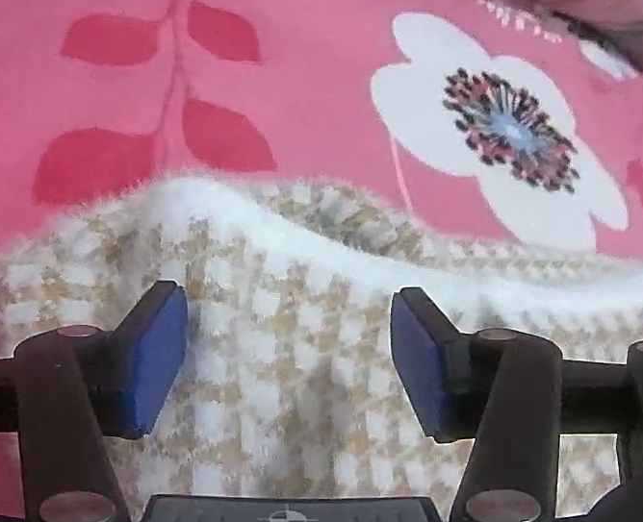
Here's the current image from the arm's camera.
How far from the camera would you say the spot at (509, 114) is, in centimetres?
50.6 centimetres.
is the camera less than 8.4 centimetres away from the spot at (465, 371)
No.
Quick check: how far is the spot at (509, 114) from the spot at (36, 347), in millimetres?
460 millimetres.
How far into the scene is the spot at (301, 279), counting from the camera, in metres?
0.158 metres.
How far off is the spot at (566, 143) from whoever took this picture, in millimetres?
535 millimetres.
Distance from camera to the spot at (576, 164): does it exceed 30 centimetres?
Yes.
